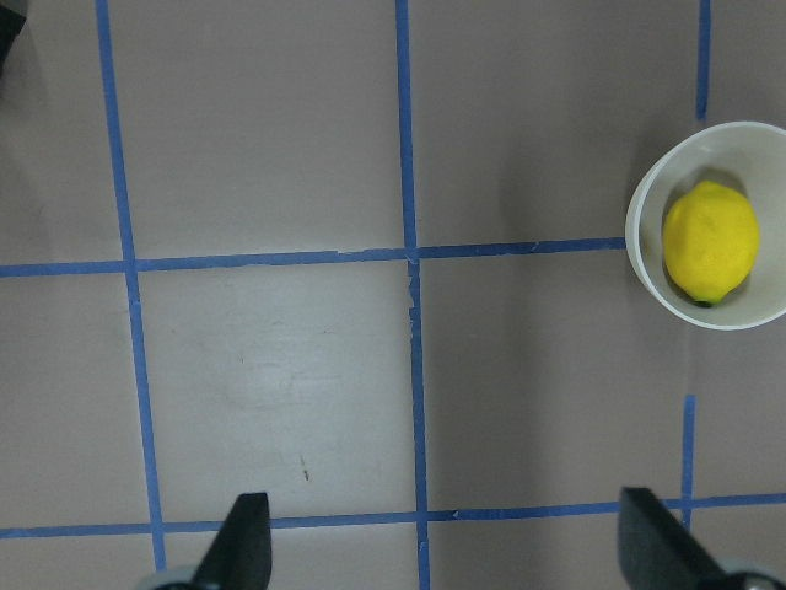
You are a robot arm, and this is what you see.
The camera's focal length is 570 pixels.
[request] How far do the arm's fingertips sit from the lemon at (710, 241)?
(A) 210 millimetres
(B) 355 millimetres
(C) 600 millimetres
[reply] (B) 355 millimetres
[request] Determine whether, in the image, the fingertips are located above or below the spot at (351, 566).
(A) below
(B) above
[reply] (B) above
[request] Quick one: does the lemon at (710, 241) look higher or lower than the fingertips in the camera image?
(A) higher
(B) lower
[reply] (A) higher
